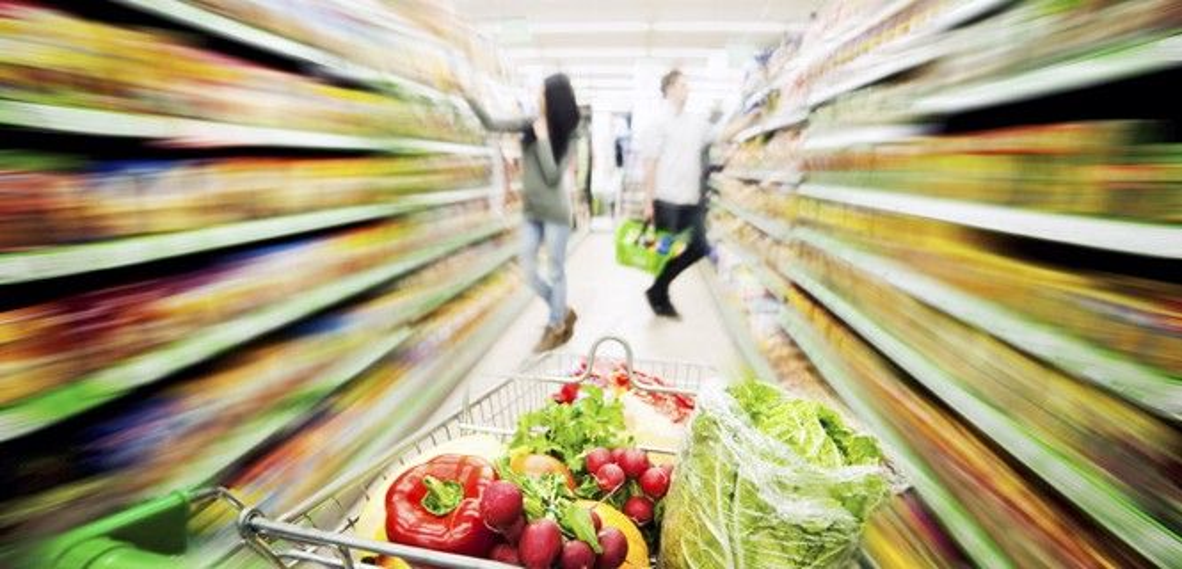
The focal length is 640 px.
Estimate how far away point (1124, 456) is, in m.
0.530
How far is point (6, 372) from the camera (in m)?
0.583
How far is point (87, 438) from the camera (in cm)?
68.5
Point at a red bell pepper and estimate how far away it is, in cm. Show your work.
Location: (441, 505)
Endpoints: (386, 521), (495, 479)
Apparent span = sqrt((495 - 386)^2 + (521 - 479)^2) = 117 px
True span: about 9.0 cm
Depth = focal length * true span / apparent span = 640 * 9.0 / 117 = 49.2 cm
